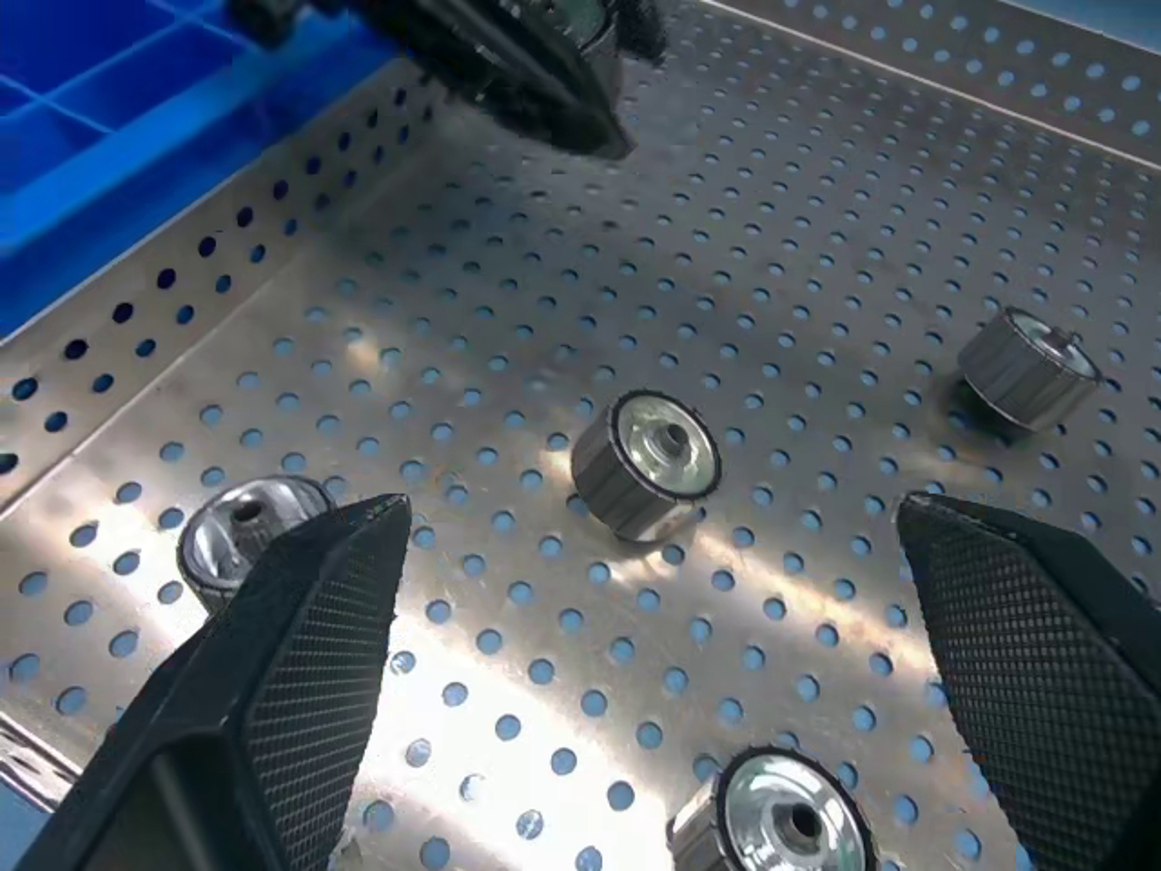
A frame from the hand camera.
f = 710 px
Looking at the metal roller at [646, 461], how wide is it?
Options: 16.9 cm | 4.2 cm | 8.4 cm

4.2 cm

